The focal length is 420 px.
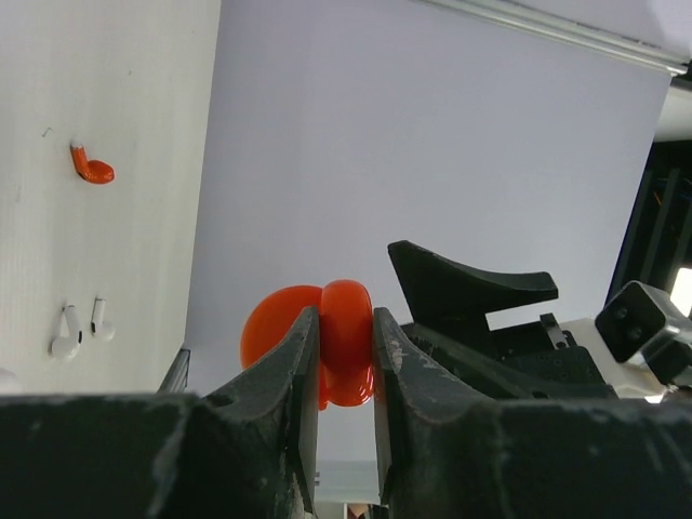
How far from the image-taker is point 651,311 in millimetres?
235

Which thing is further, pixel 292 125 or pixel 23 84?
pixel 292 125

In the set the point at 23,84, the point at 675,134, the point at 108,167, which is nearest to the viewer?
the point at 23,84

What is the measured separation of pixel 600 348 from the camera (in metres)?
0.26

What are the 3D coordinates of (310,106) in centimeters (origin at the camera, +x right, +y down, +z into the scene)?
(-7.7, -27.7, 76.7)

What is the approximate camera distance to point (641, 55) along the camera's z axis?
0.83 m

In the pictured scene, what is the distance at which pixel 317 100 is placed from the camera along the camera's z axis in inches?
30.19

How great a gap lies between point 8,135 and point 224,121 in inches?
23.90

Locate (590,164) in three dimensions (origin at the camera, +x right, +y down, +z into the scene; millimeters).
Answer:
(502, -198, 882)

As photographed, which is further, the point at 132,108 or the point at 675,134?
the point at 675,134

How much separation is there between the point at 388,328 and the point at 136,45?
0.31 m

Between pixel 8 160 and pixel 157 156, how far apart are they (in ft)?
0.80

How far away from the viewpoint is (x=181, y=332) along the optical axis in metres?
0.72

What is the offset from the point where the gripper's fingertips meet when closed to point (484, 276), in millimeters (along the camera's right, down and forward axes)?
(91, -7, 134)

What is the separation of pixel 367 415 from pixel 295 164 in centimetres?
52.0

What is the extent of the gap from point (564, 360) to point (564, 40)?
0.79m

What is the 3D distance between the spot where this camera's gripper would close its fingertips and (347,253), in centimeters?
68.6

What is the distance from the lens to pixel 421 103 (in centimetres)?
79.8

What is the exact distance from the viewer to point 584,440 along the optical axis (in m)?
0.03

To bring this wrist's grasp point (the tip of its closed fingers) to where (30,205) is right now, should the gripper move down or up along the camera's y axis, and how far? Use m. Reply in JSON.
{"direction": "up", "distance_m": 0.044}

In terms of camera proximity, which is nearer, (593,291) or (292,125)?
(292,125)

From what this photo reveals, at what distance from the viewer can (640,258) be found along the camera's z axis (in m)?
2.26

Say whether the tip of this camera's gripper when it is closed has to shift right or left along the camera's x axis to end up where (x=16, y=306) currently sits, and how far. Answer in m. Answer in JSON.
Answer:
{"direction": "left", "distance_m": 0.157}

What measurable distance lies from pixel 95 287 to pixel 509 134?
0.78 meters

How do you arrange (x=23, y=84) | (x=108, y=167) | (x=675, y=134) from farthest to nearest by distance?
1. (x=675, y=134)
2. (x=108, y=167)
3. (x=23, y=84)

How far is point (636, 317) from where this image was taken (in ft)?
0.80

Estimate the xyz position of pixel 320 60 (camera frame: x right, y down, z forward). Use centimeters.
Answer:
(-5.8, -35.7, 75.4)
